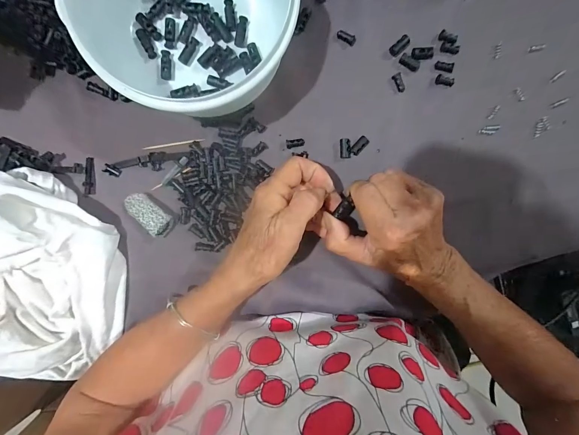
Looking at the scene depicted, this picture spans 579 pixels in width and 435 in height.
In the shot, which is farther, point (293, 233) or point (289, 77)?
point (289, 77)

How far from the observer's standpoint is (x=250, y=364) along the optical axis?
223 mm

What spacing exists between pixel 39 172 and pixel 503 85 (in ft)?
1.441

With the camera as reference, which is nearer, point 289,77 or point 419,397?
point 419,397

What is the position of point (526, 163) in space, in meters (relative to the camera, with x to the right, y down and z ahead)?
(0.229, -0.052, 0.280)

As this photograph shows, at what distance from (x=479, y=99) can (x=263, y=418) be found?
0.328 metres

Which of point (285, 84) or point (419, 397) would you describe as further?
point (285, 84)

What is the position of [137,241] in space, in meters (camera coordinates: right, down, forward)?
(-0.151, 0.023, 0.289)

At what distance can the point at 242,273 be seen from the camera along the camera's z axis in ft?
0.727

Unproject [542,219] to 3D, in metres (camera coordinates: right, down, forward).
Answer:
(0.247, 0.002, 0.282)

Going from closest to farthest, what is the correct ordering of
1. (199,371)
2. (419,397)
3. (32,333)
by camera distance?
(419,397) → (199,371) → (32,333)

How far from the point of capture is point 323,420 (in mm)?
178

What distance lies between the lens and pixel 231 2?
10.32 inches

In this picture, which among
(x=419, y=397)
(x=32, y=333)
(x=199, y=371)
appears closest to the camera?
(x=419, y=397)

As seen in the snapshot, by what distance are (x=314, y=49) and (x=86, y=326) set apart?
339 mm

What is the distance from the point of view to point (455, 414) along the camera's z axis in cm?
20.1

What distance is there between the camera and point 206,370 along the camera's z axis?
23.3 cm

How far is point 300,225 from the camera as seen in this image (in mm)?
222

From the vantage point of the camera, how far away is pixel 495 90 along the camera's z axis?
27.8 cm

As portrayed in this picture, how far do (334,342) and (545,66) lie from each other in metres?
0.325

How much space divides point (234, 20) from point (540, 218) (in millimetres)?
347

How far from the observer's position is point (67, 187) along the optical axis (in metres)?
0.277

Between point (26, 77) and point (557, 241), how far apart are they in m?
0.540
